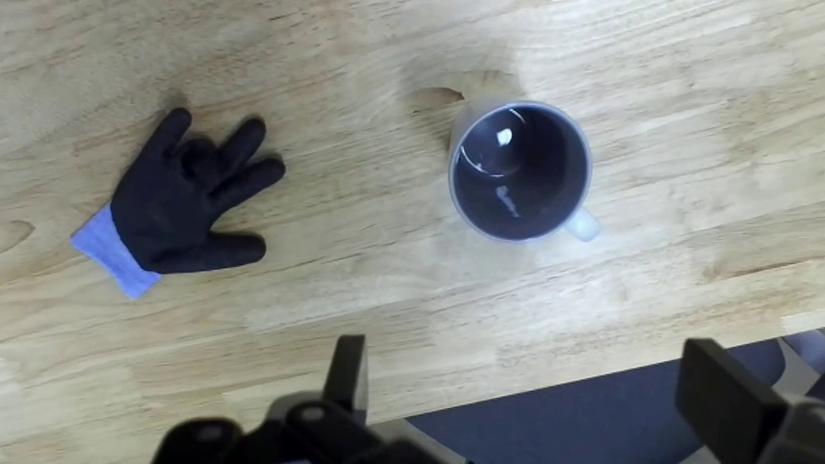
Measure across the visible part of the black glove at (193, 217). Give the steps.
Physical size ≈ 11.1 cm
Opposite edges: (186, 271), (204, 139)
Size in pixels = √((204 − 186)² + (271 − 139)²) = 133 px
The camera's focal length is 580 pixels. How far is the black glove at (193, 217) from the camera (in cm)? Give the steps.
Depth = focal length × physical size ÷ size in pixels = 580 × 11.1 ÷ 133 = 48.4 cm
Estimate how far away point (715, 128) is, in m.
0.46
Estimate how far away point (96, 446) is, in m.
0.58
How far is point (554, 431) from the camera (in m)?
0.84
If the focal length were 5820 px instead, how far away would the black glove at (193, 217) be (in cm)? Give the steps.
Depth = focal length × physical size ÷ size in pixels = 5820 × 11.1 ÷ 133 = 485.7 cm
